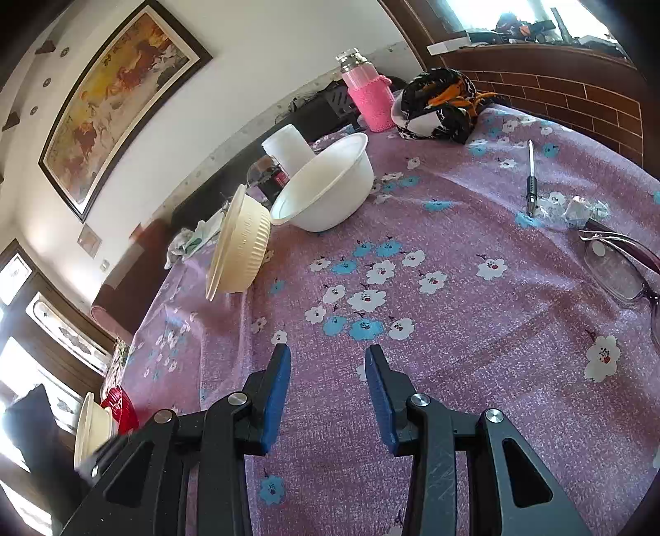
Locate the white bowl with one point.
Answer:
[326,185]

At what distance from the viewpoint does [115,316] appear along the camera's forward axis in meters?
1.083

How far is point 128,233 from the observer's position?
1.782m

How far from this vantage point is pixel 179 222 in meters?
1.600

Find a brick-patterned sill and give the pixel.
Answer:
[577,90]

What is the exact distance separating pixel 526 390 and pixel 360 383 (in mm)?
98

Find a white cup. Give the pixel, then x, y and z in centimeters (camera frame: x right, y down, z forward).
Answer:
(288, 148), at (-7.6, -28.2, 46.6)

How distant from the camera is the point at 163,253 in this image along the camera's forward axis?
1597 mm

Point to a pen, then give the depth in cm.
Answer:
(531, 177), 15.5 cm

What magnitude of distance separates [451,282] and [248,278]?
0.668 feet

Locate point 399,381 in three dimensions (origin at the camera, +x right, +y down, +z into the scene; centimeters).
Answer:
(2.7, 3.6, 8.8)

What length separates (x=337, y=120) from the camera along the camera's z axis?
1279mm

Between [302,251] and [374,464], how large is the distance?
232 millimetres

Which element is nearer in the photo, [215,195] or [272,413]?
[272,413]

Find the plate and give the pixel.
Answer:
(121, 410)

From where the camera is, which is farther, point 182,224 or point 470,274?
point 182,224

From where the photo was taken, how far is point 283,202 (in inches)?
12.74

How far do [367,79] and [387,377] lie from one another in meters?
0.512

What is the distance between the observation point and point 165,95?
1141 millimetres

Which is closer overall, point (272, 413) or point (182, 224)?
point (272, 413)

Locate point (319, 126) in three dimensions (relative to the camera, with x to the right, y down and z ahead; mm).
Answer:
(-42, -954, 1310)

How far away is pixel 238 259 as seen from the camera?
0.804 feet

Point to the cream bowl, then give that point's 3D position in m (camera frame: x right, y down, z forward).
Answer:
[239,251], at (-0.086, -0.033, 0.242)
